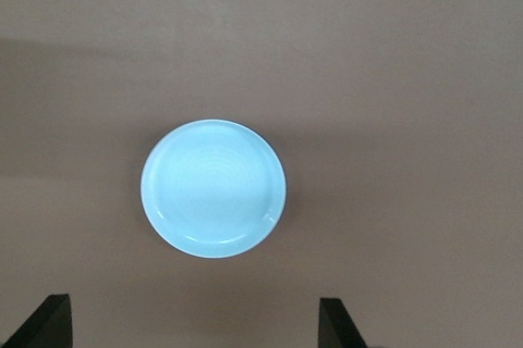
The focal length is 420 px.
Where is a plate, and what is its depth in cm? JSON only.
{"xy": [214, 177], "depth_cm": 55.5}
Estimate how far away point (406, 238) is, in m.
0.572
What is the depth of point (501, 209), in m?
0.563
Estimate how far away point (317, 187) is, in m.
0.559
